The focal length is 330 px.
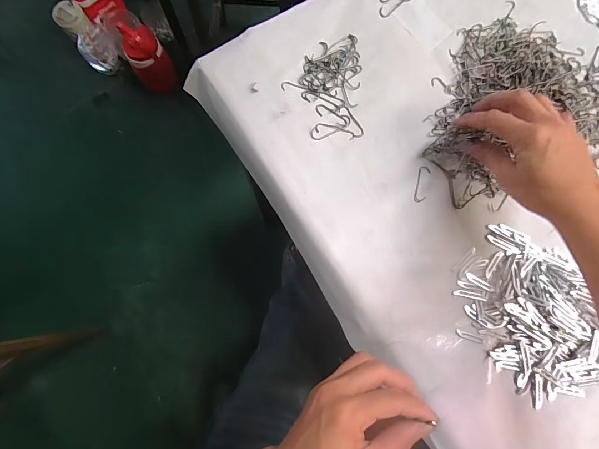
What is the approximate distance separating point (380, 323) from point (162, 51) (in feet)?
3.934

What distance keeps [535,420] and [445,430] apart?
8.9 cm

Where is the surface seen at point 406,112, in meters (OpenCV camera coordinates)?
(0.125, -0.131, 0.391)

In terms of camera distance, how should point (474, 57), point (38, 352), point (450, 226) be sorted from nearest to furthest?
point (450, 226)
point (474, 57)
point (38, 352)

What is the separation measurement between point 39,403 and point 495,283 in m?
1.414

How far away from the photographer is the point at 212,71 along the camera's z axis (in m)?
0.393

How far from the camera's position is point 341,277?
1.162ft

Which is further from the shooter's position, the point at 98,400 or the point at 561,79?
the point at 98,400

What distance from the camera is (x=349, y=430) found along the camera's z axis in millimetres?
221

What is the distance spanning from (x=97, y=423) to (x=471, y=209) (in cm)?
138.7

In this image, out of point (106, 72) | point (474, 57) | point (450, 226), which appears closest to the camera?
point (450, 226)

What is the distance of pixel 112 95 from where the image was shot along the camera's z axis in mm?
1270

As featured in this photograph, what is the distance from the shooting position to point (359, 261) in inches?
13.89

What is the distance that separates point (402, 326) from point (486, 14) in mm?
395

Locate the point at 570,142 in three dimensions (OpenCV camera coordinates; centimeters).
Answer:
(22.3, -6.8, 27.8)

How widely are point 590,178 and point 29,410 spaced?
1.531 metres

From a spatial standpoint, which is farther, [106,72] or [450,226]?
[106,72]

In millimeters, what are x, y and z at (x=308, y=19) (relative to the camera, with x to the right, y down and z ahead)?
(11, -250, 406)

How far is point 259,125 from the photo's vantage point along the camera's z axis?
1.249 ft

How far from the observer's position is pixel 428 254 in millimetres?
361

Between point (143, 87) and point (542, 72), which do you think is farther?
point (143, 87)

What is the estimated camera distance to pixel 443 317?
0.350 metres

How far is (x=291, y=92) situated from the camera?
0.392 meters
